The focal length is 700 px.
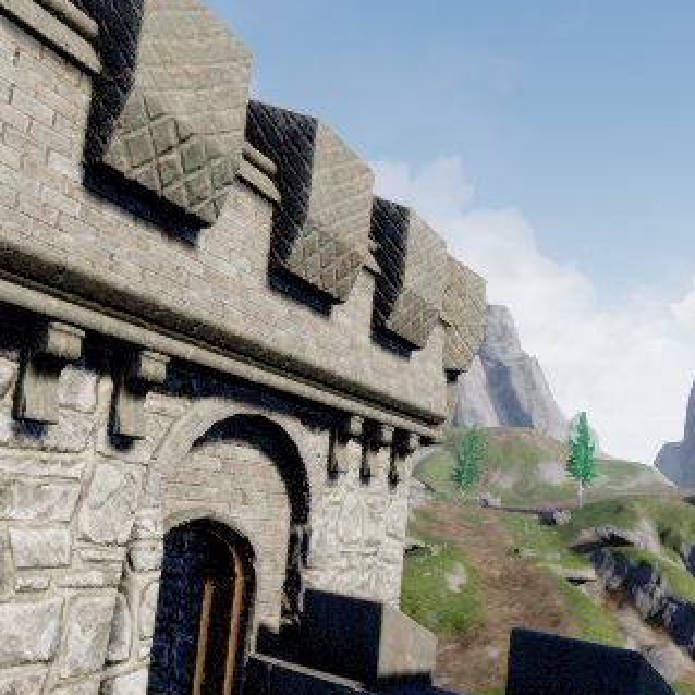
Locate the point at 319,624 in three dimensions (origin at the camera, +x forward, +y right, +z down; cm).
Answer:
(849, -36, 354)

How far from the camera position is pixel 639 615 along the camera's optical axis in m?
50.8

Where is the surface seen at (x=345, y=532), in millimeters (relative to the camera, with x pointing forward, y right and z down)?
(10556, -25, 2916)

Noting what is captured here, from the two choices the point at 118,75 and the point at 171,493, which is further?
the point at 171,493

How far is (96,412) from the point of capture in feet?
22.3

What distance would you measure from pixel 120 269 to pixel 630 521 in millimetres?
69803

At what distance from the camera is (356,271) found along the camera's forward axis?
926 cm

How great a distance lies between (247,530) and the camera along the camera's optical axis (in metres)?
9.08

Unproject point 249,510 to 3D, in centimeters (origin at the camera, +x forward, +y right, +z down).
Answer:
(913, -129, 221)

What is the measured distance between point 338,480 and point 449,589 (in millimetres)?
41312

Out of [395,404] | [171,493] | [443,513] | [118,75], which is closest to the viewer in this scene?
[118,75]

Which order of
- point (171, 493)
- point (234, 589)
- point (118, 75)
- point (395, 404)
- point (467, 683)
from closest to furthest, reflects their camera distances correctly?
point (118, 75) → point (171, 493) → point (234, 589) → point (395, 404) → point (467, 683)

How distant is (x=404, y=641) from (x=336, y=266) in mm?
4718

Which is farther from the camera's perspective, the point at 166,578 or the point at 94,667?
the point at 166,578

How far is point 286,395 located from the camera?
8.89 meters

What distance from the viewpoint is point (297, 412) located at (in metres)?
9.59

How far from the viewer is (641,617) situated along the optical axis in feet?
166

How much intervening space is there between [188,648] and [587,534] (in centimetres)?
6363

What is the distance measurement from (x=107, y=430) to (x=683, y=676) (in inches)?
1854

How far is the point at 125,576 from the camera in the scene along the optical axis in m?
6.86

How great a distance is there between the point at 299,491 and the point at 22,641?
4407 millimetres

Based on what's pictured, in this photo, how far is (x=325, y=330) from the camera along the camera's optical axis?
9.39 metres

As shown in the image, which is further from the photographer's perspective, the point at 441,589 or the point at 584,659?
the point at 441,589
